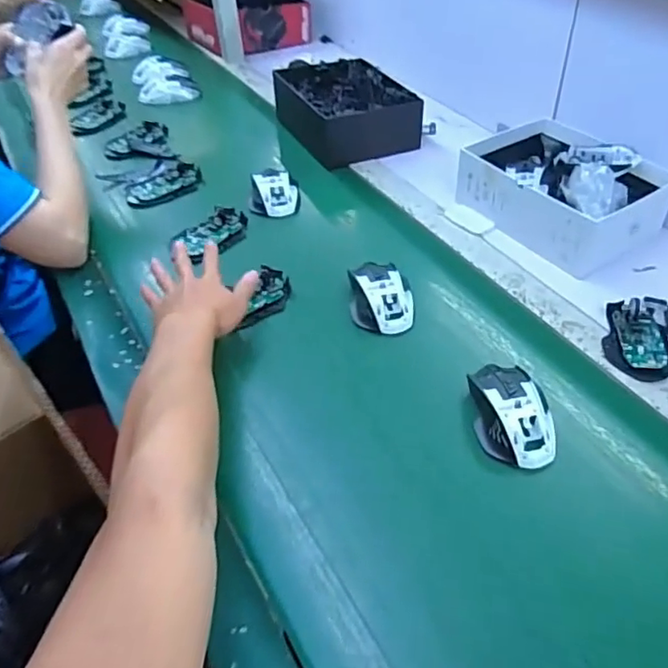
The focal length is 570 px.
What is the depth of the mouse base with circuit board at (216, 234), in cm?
77.6
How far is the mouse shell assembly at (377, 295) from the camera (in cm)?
67.4
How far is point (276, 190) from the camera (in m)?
0.820
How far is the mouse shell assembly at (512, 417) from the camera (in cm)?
55.4
